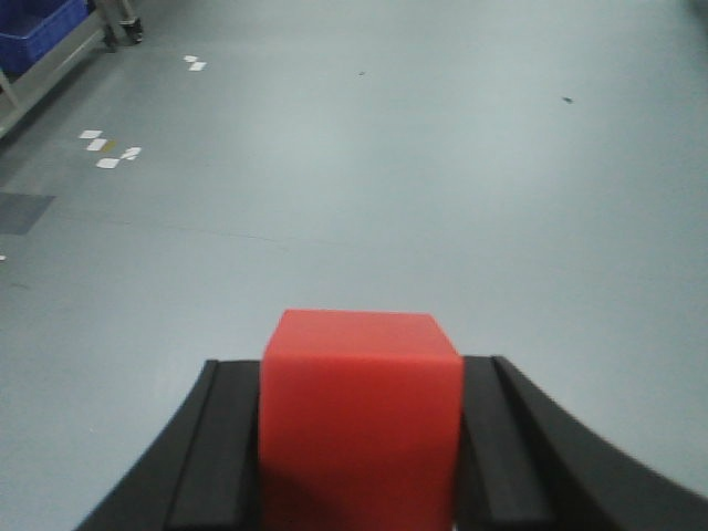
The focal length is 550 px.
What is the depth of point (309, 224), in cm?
148.6
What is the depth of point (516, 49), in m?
1.984
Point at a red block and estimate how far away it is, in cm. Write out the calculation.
Location: (360, 415)
Edge pixels: (259, 420), (459, 420)
Apparent span = 459 − 259 = 200 px
Physical span ≈ 3.6 cm
Depth = focal length × physical span / apparent span = 550 × 3.6 / 200 = 9.9 cm
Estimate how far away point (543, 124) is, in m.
1.659
